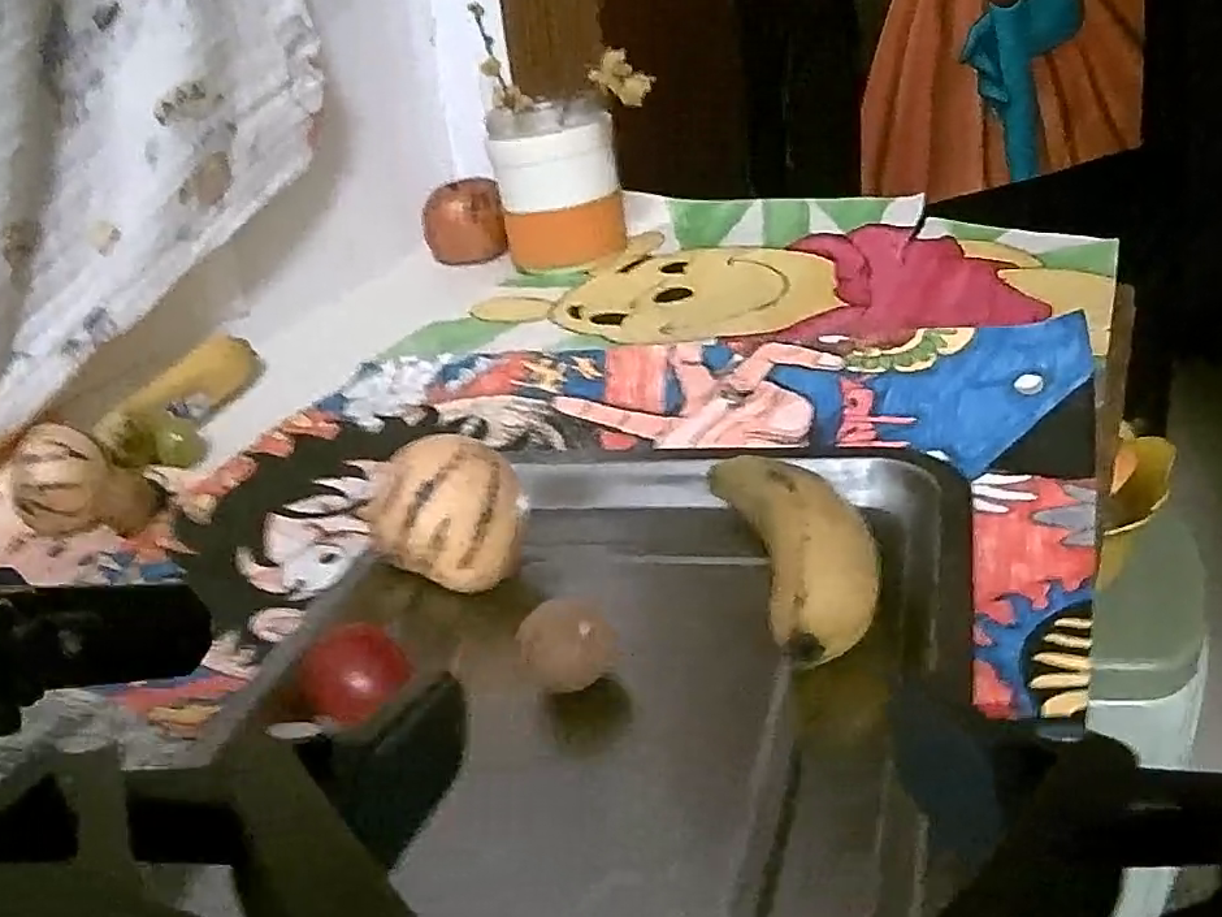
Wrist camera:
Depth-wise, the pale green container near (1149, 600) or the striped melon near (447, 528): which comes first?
the striped melon
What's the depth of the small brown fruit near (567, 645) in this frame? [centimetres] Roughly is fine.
27 cm
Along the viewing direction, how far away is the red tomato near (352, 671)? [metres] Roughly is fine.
0.26 m
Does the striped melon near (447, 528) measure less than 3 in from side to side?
yes
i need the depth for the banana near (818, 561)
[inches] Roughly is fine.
10 in
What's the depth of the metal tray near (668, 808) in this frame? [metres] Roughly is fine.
0.23 m
